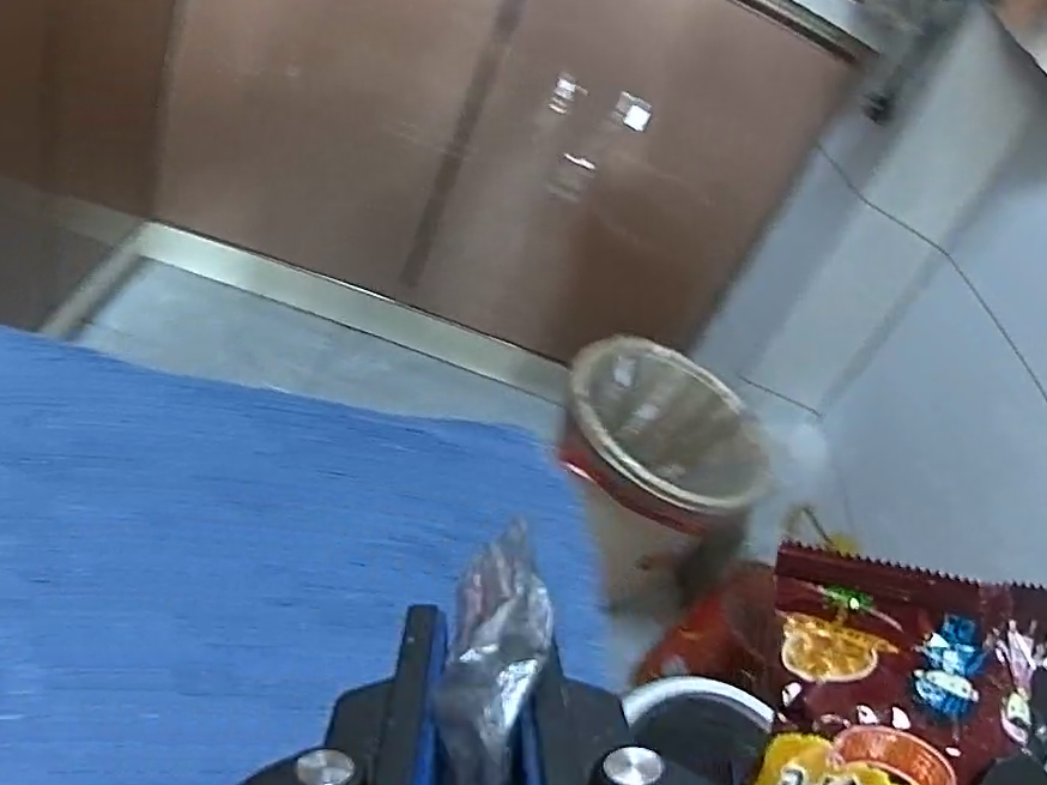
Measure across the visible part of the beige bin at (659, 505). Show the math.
Real size: about 28.0 cm
Edges: (626, 337), (694, 547)
Apparent size = sqrt((694 - 626)^2 + (547 - 337)^2) = 221 px
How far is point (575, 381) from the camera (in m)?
0.85
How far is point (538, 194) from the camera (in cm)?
100.5
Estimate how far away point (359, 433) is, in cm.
40.8
